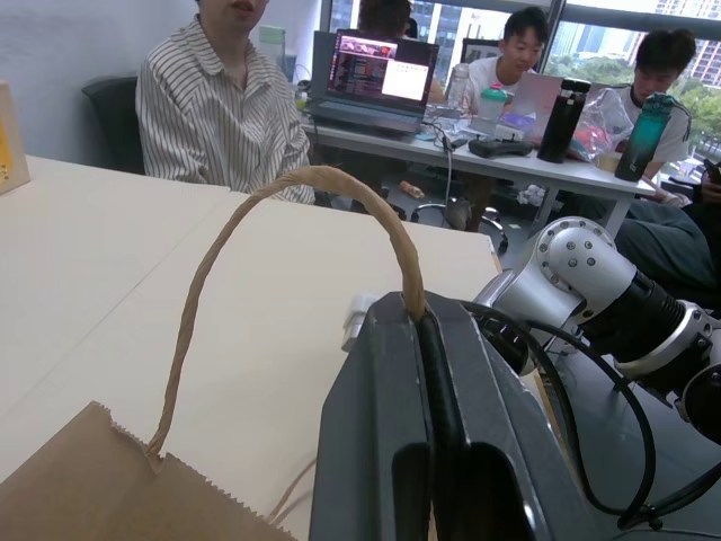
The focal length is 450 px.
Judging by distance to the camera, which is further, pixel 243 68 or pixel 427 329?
pixel 243 68

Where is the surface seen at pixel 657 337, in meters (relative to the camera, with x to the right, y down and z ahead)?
(0.205, 0.044, 0.303)

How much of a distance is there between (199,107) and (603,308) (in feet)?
3.07

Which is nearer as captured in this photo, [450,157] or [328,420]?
[328,420]

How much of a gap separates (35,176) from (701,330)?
922 millimetres

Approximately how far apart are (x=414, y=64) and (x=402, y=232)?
1.25 metres

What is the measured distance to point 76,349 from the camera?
0.42 metres

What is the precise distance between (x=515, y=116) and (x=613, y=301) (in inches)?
45.05

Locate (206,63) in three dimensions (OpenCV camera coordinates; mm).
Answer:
(-330, -452, 948)

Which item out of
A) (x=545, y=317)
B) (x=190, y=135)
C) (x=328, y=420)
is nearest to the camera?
(x=328, y=420)

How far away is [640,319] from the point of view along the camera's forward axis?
0.30 meters

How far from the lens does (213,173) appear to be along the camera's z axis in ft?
3.41

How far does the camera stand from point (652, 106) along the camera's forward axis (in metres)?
0.99

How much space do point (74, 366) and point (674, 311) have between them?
0.49m

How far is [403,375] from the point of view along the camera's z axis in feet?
0.22

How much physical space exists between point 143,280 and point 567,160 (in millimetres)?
1081

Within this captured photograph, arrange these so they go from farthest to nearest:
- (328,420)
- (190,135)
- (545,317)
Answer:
(190,135), (545,317), (328,420)

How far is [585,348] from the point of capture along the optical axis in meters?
0.29

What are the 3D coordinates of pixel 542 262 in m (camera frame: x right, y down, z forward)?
(0.131, -0.008, 0.318)

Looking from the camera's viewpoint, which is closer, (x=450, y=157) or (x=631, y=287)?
(x=631, y=287)

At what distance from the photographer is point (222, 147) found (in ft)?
3.42

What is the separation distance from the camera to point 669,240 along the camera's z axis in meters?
1.23

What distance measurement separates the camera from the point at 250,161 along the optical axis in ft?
3.50
